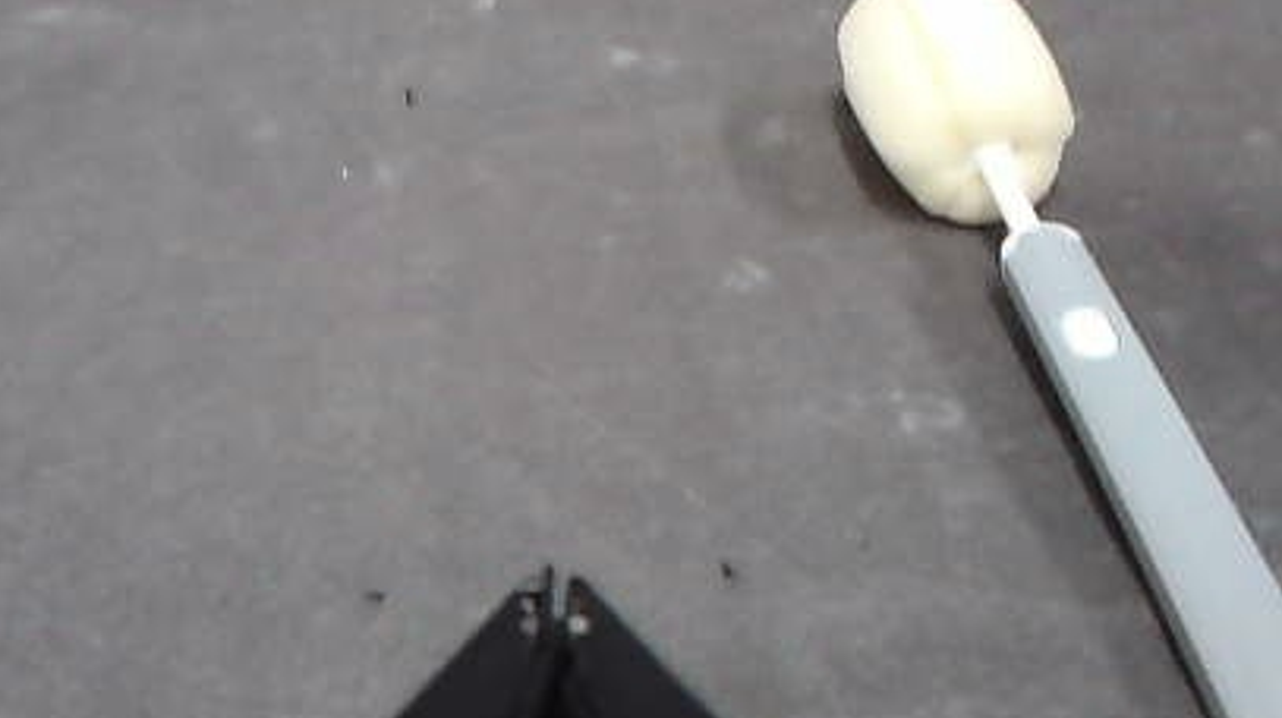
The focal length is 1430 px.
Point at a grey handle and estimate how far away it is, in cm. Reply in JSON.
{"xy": [1274, 700], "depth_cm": 23.4}
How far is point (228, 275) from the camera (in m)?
0.409
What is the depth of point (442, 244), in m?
0.412
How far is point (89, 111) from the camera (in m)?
0.512
